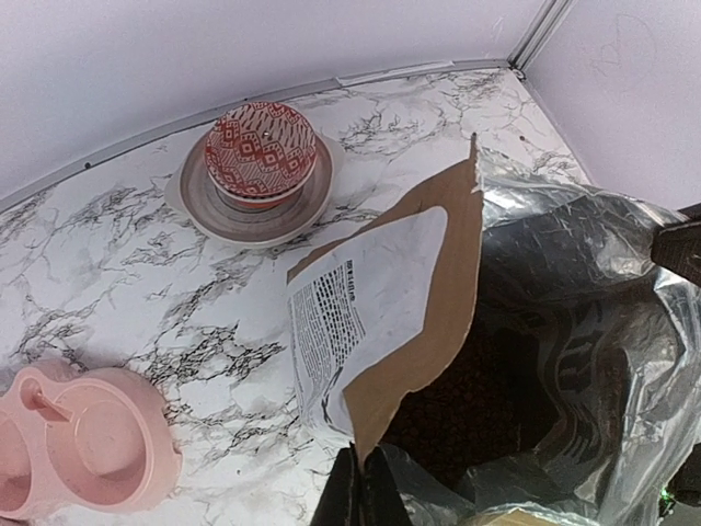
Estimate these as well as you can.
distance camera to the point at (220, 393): 14.0 inches
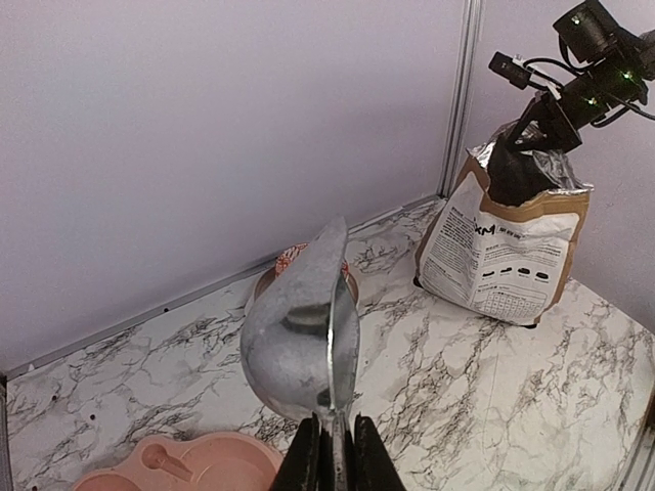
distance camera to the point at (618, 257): 24.0 inches
